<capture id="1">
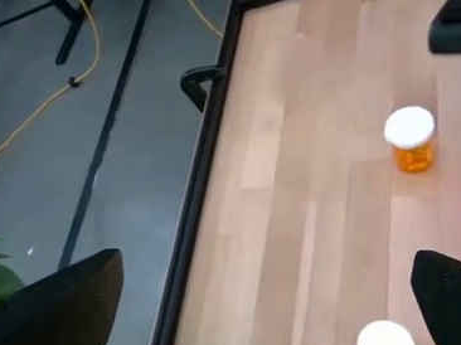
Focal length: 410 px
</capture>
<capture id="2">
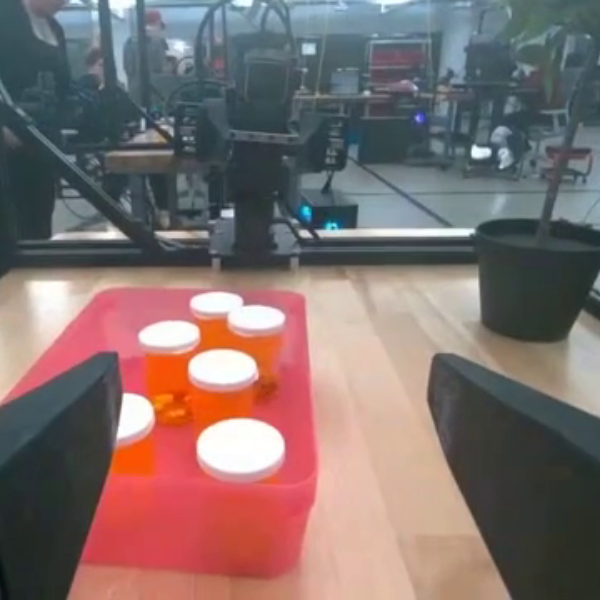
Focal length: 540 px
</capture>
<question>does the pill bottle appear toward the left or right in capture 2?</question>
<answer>Left</answer>
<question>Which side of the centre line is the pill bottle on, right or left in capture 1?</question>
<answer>Right</answer>
